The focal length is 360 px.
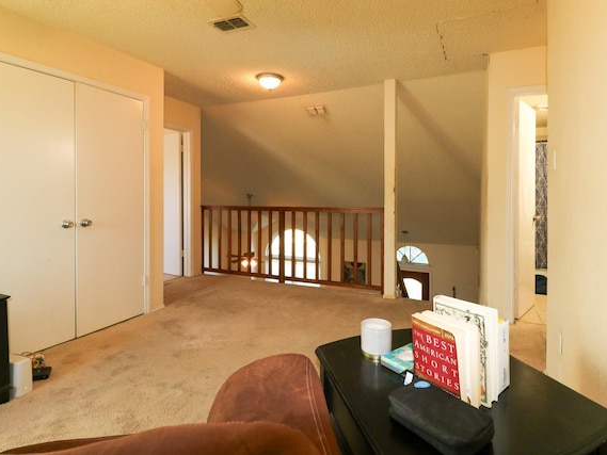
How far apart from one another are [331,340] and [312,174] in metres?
3.68

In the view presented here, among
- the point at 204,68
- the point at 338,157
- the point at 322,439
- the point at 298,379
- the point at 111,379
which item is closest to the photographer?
the point at 322,439

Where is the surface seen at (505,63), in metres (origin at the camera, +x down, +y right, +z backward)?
(-1.38, 1.70, -2.94)

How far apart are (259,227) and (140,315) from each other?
164 cm

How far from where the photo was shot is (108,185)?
290 cm

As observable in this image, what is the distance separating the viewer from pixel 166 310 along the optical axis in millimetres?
3356

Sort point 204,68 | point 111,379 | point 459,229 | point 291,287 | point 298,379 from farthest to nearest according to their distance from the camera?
point 459,229, point 291,287, point 204,68, point 111,379, point 298,379

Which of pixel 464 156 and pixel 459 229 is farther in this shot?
pixel 459 229

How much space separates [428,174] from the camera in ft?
16.6

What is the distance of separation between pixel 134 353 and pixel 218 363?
2.05 ft

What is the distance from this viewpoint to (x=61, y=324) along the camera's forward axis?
263cm

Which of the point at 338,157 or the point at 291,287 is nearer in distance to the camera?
the point at 291,287

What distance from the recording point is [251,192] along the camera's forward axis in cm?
678

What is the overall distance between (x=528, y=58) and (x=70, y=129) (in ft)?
11.8

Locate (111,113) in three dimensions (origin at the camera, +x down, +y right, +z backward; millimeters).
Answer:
(-904, -1516, -2890)

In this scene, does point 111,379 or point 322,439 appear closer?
point 322,439

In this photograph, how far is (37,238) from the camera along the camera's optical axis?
97.3 inches

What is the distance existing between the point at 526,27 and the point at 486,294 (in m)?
2.13

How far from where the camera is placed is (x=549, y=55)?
74.3 inches

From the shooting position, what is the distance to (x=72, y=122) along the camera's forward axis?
8.61ft

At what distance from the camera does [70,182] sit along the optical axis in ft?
8.64

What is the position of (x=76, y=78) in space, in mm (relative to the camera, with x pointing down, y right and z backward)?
(-1080, -1639, -2651)

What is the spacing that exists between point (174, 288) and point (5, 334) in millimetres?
2375
